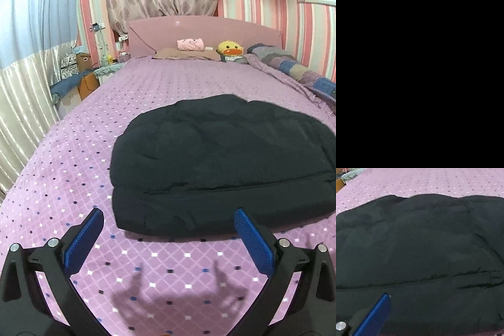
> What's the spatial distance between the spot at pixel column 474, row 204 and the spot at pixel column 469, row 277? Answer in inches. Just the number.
5
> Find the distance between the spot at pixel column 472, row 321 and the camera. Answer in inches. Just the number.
7
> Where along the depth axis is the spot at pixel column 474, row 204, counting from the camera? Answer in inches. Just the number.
10
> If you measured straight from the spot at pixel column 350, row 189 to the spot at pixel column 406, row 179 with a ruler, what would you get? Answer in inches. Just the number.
16
